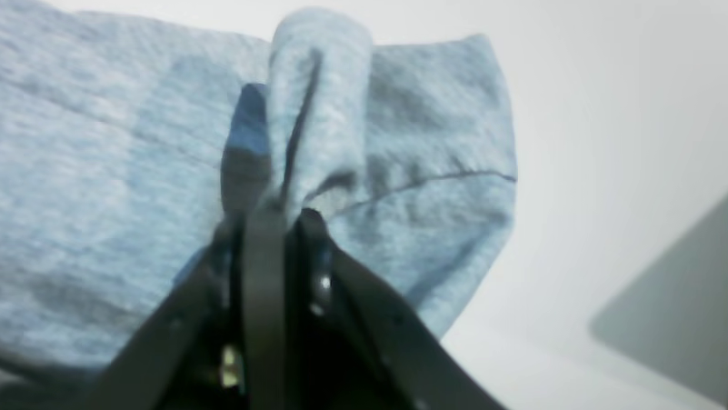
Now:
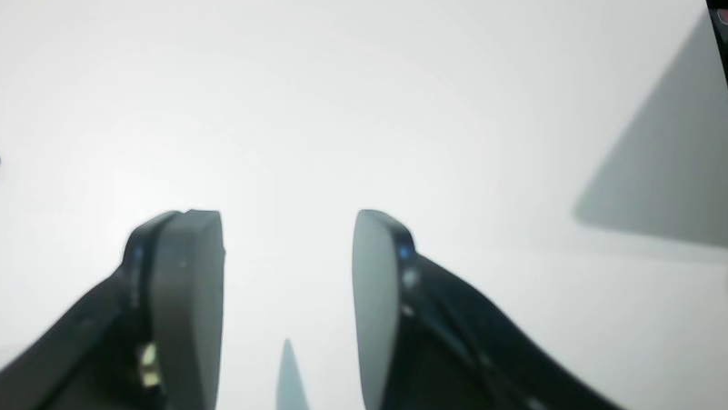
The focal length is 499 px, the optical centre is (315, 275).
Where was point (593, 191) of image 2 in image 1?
[611, 309]
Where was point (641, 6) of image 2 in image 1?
[705, 145]
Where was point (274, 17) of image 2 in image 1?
[385, 42]
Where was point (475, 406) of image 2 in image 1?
on the gripper
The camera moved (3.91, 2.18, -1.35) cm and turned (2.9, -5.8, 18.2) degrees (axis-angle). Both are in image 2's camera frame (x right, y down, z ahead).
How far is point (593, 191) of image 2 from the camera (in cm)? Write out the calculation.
Match in image 1: (611, 309)
Lens distortion: small
Corrected for the turn = (611, 309) rotated by (-2.9, 5.8, -18.2) degrees = (683, 228)
Shift in x = 683 − 593 = 90 px
Pixels from centre = 683 − 315 = 368 px
Depth = (focal length × move right − pixels from centre × move ahead) ÷ shift = (499 × 3.91 − 368 × (-1.35)) ÷ 90 = (1951.09 − (-496.8)) ÷ 90 = 2447.89 ÷ 90 = 27.2 cm
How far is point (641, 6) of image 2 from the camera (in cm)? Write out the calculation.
Match in image 1: (705, 145)
Lens distortion: small
Corrected for the turn = (705, 145) rotated by (-2.9, 5.8, -18.2) degrees = (722, 31)
Shift in x = 722 − 641 = 81 px
Pixels from centre = 722 − 315 = 407 px
Depth = (focal length × move right − pixels from centre × move ahead) ÷ shift = (499 × 3.91 − 407 × (-1.35)) ÷ 81 = (1951.09 − (-549.45)) ÷ 81 = 2500.54 ÷ 81 = 30.9 cm
